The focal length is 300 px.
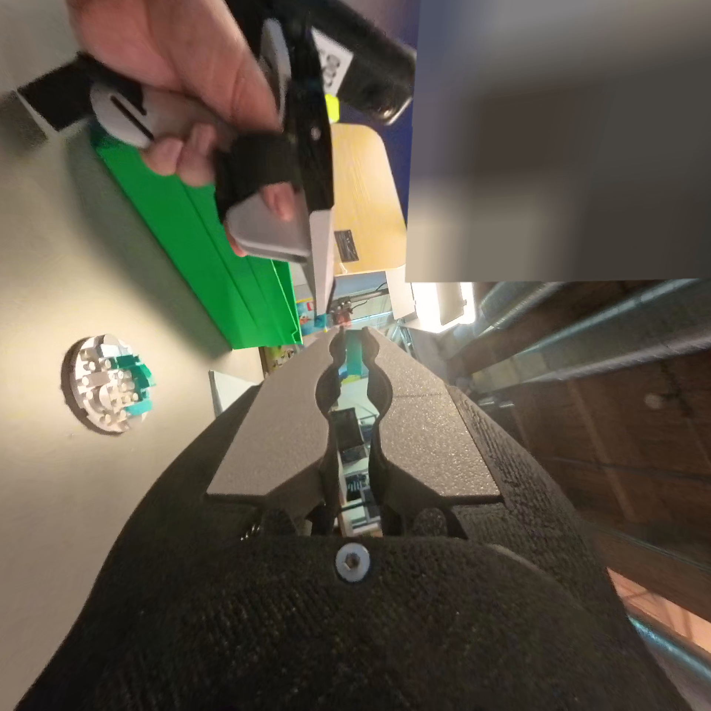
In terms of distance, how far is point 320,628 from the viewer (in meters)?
0.043

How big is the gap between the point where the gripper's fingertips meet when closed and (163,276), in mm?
244

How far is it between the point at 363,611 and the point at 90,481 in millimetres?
187

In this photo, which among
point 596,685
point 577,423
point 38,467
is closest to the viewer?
point 596,685

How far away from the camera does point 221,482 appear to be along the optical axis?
6.7 centimetres

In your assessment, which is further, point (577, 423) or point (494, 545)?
point (577, 423)

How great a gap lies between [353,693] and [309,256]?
0.185 meters

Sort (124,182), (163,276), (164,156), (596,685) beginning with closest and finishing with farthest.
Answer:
(596,685), (164,156), (124,182), (163,276)

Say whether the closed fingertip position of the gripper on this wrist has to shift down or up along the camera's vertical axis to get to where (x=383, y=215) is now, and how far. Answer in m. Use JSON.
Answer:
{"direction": "up", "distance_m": 0.302}

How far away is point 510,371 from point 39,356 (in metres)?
3.853

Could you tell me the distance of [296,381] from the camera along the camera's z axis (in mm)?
98

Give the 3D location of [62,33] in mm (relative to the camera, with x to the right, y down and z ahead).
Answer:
(-228, -251, 232)

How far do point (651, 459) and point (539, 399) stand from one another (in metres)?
1.199

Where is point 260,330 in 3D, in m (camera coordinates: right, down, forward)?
(-0.131, -0.035, 0.414)

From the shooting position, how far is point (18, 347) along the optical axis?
0.141m

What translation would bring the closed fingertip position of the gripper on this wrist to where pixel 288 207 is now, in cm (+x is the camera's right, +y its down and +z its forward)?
(-3.8, -7.1, 1.7)

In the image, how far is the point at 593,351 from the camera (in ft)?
7.582

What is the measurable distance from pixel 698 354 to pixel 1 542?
3.312 meters

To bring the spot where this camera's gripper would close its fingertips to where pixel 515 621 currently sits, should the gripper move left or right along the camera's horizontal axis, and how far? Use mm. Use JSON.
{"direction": "right", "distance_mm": 24}

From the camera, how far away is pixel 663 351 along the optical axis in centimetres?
183.2

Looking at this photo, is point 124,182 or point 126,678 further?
point 124,182

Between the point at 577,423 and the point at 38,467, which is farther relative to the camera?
the point at 577,423

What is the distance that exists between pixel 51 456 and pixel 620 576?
4389mm

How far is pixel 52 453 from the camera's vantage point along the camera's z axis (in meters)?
0.145

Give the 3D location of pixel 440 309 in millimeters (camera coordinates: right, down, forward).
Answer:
(190, -103, 664)

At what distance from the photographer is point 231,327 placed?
1.321ft

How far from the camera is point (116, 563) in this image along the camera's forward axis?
0.177ft
